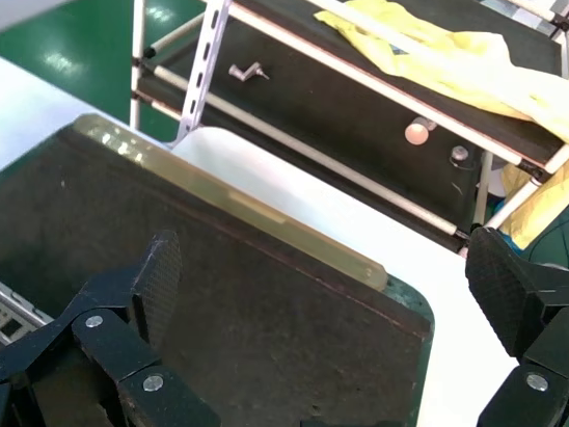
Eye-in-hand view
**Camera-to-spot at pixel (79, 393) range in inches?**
4.1

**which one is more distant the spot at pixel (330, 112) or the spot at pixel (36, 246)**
spot at pixel (330, 112)

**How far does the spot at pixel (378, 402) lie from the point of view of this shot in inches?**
17.7

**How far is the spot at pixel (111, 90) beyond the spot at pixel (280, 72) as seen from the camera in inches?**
19.1

